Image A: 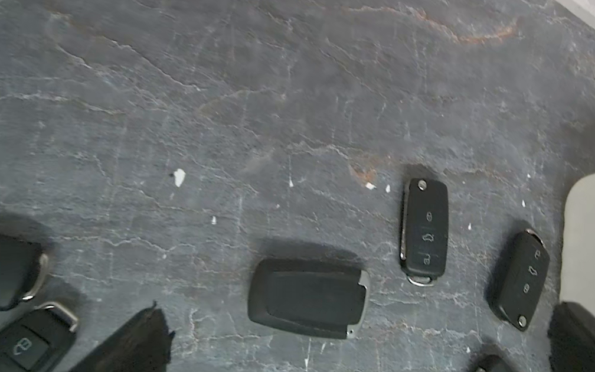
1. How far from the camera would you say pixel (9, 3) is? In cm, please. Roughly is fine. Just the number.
27
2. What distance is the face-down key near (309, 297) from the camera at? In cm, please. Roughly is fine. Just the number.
26
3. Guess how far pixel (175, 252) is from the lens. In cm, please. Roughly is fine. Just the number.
27
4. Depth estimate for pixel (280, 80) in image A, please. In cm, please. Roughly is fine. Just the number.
29
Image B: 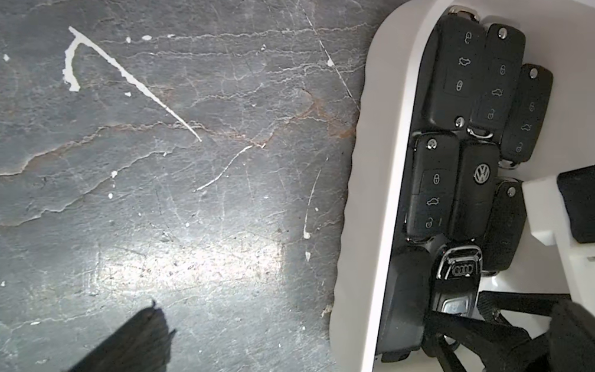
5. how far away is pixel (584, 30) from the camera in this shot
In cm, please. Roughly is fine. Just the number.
20
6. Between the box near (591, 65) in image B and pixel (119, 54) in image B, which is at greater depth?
box near (591, 65) in image B
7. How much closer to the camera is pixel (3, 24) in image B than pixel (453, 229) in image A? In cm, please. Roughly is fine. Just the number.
13
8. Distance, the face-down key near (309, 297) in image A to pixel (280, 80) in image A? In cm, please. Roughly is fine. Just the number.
14
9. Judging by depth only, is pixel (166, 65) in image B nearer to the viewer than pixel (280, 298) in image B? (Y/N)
Y
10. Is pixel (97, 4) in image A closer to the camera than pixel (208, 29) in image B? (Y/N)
N
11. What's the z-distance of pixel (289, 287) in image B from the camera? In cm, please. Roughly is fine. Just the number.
25
